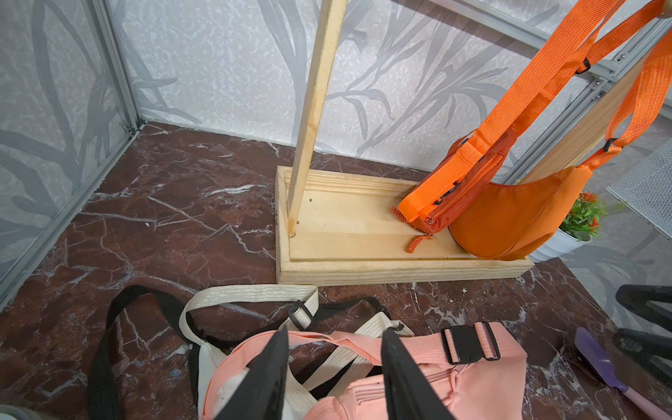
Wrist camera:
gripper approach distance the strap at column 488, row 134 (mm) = 358
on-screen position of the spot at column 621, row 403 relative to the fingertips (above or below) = below
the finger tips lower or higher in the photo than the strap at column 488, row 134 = lower
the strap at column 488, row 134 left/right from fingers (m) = right 0.270
